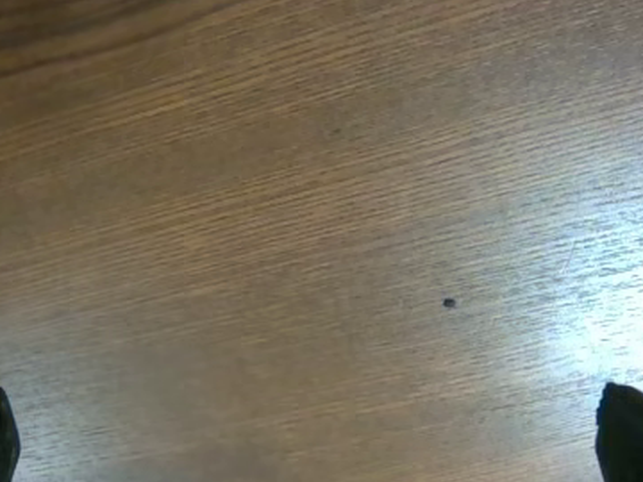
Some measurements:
**Question:** how far away is pixel (134, 415) from the camera in this shot
[a] 26.8 centimetres [b] 16.1 centimetres
**Answer:** [a] 26.8 centimetres

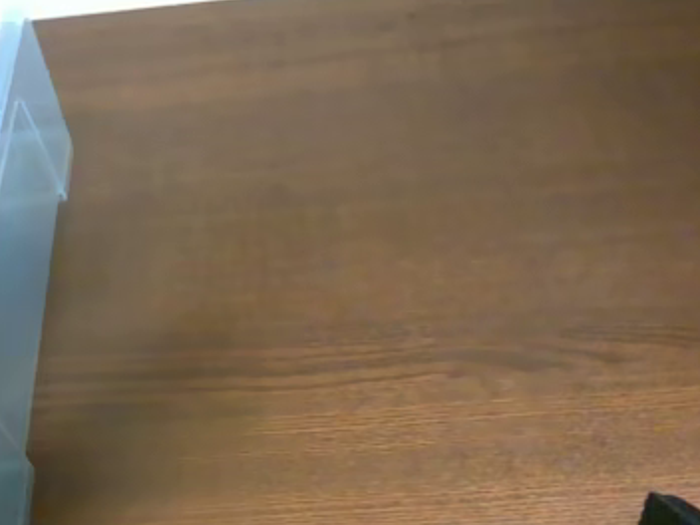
**Question:** how far away is pixel (667, 241) from the camera in this shot
[a] 44.0 centimetres [b] 20.2 centimetres
**Answer:** [a] 44.0 centimetres

